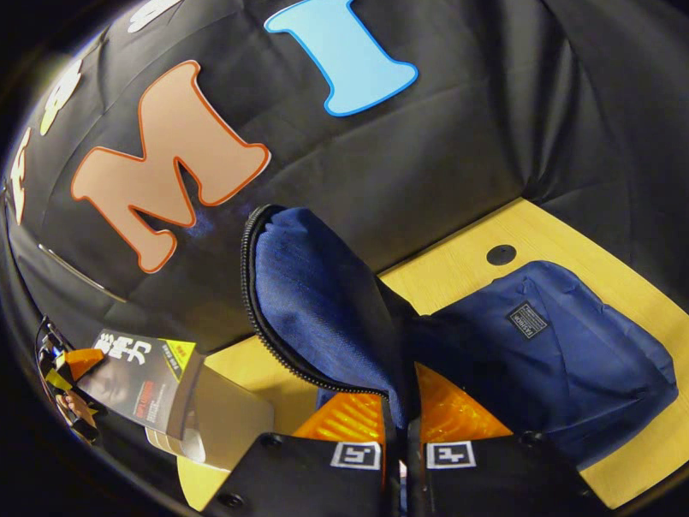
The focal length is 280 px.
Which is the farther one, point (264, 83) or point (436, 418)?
point (264, 83)

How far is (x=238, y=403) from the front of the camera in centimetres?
37.3

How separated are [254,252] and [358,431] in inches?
3.50

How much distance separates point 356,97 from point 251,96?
0.163 m

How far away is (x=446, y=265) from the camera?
1.527ft

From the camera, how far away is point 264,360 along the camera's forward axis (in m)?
0.589

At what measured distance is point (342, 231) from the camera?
48.5 centimetres

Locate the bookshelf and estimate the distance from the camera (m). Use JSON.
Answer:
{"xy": [216, 424], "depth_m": 0.300}

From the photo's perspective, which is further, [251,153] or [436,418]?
[251,153]

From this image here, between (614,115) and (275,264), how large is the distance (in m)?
0.649

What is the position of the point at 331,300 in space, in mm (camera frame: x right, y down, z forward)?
(-5, 18, 105)

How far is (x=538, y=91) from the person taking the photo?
301 mm

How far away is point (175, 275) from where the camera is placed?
0.496m

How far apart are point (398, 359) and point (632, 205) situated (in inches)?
26.36

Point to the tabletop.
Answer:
[679,415]

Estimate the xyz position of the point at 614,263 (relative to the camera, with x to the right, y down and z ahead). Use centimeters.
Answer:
(35.8, 1.1, 23.5)

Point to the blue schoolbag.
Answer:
(558, 356)

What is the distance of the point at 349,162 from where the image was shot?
1.331 feet

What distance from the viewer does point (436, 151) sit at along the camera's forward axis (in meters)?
0.399

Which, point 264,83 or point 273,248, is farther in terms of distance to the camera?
point 264,83
